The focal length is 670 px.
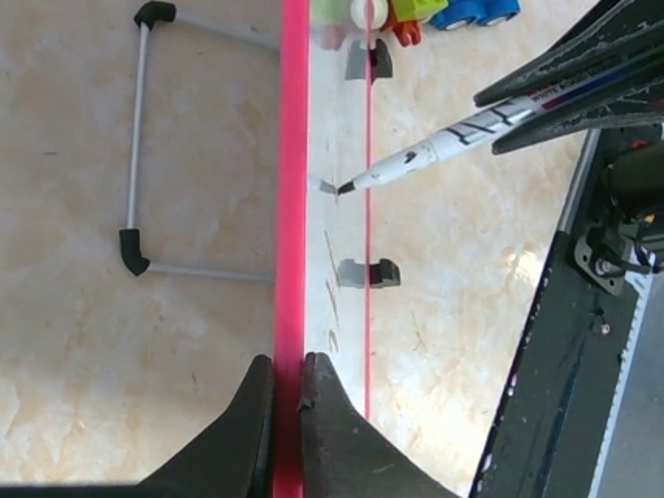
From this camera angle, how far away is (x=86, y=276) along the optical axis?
1.131ft

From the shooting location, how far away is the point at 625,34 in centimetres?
19.5

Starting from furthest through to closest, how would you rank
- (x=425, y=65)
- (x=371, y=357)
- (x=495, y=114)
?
(x=425, y=65) > (x=371, y=357) > (x=495, y=114)

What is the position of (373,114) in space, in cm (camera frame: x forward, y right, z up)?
(47.9, 2.8, 9.4)

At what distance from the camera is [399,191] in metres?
0.482

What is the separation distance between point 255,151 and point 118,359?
0.152 m

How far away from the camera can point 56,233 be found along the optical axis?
339 mm

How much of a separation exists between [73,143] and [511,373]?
361mm

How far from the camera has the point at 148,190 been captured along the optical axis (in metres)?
0.372

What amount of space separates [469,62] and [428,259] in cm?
16.9

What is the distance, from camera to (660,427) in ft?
2.035

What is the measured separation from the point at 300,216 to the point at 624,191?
52.3 centimetres

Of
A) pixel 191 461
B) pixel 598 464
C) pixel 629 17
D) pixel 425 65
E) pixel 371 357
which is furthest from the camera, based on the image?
pixel 598 464

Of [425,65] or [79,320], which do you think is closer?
[79,320]

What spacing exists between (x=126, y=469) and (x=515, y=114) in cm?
26.1

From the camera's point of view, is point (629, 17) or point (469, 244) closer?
point (629, 17)

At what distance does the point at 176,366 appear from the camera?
0.367 meters

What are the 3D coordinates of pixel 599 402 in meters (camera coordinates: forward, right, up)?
(0.576, 0.226, -0.131)

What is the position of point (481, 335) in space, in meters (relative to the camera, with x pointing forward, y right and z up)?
(0.511, 0.112, -0.066)

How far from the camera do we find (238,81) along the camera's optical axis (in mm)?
416

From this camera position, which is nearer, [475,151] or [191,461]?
[191,461]

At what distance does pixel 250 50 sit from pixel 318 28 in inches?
10.65

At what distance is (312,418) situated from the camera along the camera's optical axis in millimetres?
103
